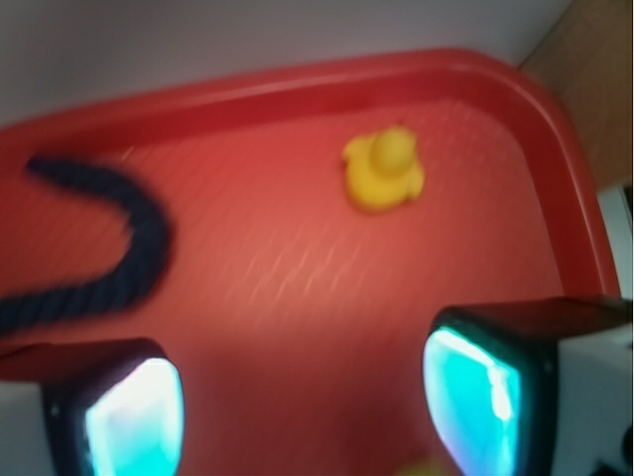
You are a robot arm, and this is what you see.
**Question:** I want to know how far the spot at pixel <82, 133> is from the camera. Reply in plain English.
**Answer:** Maybe 0.138 m.

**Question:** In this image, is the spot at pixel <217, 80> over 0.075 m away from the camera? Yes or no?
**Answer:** yes

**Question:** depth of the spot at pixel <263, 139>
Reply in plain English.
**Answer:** Roughly 0.144 m from the viewpoint.

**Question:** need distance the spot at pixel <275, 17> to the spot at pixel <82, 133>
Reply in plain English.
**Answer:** About 0.096 m.

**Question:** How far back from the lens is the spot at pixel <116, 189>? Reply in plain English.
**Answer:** Close to 0.132 m.

